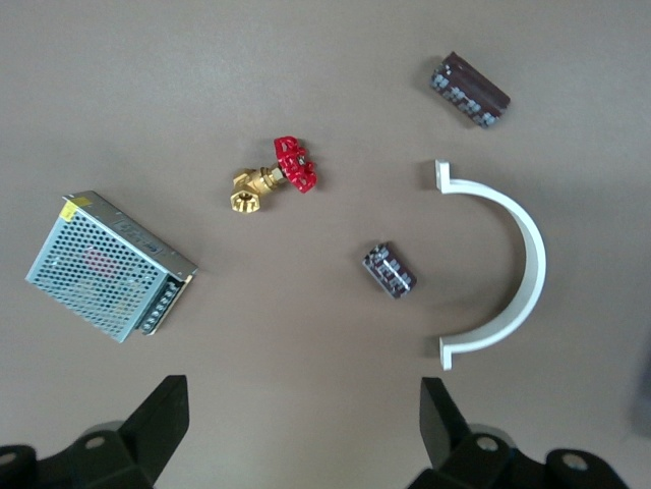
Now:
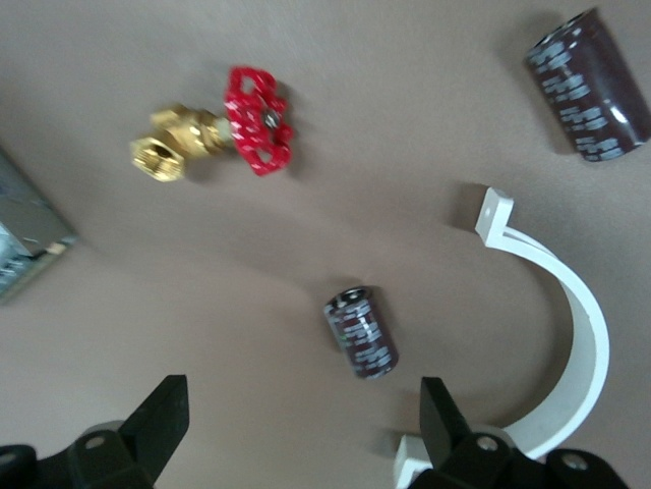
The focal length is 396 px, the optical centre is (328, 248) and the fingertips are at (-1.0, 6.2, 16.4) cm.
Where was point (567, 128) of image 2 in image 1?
[466, 114]
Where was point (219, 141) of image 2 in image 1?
[275, 181]
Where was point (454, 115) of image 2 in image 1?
[401, 126]
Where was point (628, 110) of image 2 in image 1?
[491, 95]
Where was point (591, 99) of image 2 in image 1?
[467, 96]
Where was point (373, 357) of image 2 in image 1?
[400, 280]
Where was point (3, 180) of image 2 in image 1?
[152, 244]
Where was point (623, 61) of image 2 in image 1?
[478, 73]
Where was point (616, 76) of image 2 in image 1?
[477, 81]
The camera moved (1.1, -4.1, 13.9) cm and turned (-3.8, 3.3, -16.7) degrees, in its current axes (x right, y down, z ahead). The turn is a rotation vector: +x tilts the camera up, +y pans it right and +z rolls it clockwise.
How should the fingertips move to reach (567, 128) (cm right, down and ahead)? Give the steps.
Same point in image 1: (466, 114)
Lens distortion: small
Corrected for the turn = (466, 114) rotated by (3.8, -3.3, 16.7) degrees = (480, 130)
Parallax in x = 480 - 567 = -87 px
Pixels from centre = 480 - 328 = 152 px
Depth = (focal length * move right - pixels from centre * move ahead) / parallax = (396 * 1.1 - 152 * 13.9) / (-87) = (435.6 - 2112.8) / (-87) = -1677.2 / (-87) = 19.3 cm
Right of the camera = (x - centre x) * depth / focal length = (567 - 328) * 19.3 / 396 = 11.6 cm
Down from the camera = (y - centre y) * depth / focal length = (128 - 248) * 19.3 / 396 = -5.8 cm
Offset = (right, down, depth) - fingertips = (11.6, -5.8, 19.3) - (-1.0, 6.2, 16.4) = (12.6, -12.0, 2.9) cm
Between the fingers? no
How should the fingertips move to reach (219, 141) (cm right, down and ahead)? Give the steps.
Same point in image 1: (275, 181)
Lens distortion: small
Corrected for the turn = (275, 181) rotated by (3.8, -3.3, 16.7) degrees = (277, 137)
Parallax in x = 277 - 219 = 58 px
Pixels from centre = 277 - 328 = -51 px
Depth = (focal length * move right - pixels from centre * move ahead) / parallax = (396 * 1.1 - (-51) * 13.9) / 58 = (435.6 - (-708.9)) / 58 = 1144.5 / 58 = 19.7 cm
Right of the camera = (x - centre x) * depth / focal length = (219 - 328) * 19.7 / 396 = -5.4 cm
Down from the camera = (y - centre y) * depth / focal length = (141 - 248) * 19.7 / 396 = -5.3 cm
Offset = (right, down, depth) - fingertips = (-5.4, -5.3, 19.7) - (-1.0, 6.2, 16.4) = (-4.4, -11.5, 3.3) cm
Between the fingers? no
